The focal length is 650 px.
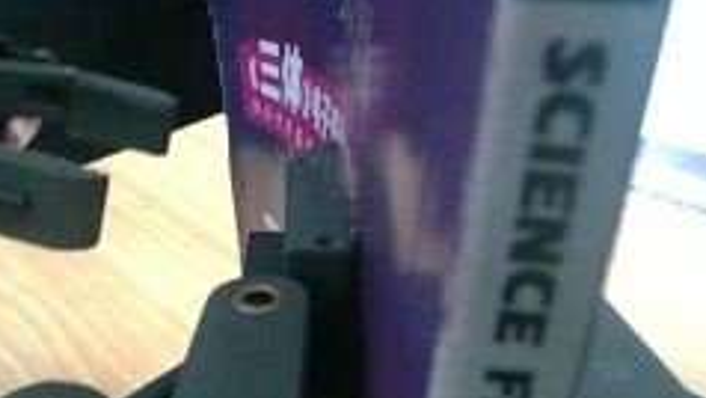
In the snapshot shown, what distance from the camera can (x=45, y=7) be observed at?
3.686ft

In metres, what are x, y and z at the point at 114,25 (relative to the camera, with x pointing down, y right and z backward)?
(-0.345, -0.475, -1.233)

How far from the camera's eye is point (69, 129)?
24.8 centimetres

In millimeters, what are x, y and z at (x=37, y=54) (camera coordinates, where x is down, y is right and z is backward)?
(-57, -126, -246)

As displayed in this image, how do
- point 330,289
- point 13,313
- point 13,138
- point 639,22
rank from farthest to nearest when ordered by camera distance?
1. point 13,313
2. point 13,138
3. point 330,289
4. point 639,22

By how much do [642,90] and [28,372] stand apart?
37.6 centimetres

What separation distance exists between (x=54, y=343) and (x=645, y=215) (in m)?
0.398

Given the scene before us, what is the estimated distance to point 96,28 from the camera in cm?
120.8

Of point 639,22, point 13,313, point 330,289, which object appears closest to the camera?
point 639,22

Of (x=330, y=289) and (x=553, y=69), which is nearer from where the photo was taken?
(x=553, y=69)

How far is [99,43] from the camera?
1225 mm

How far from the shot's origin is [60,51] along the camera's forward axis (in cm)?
117.6

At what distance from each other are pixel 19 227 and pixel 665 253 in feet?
1.290

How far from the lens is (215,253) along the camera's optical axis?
1.432ft

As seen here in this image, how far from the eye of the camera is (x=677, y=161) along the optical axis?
173.8 centimetres

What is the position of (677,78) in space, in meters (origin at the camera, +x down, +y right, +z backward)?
(-0.310, 0.826, -1.678)

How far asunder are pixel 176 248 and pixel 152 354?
0.102 m

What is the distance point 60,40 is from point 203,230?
2.925 ft

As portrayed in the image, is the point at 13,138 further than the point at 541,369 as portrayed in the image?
Yes

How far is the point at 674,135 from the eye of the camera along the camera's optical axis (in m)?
1.736

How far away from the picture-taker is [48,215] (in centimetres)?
16.7

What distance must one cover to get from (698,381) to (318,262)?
32.5 cm

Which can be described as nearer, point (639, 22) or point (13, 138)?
point (639, 22)
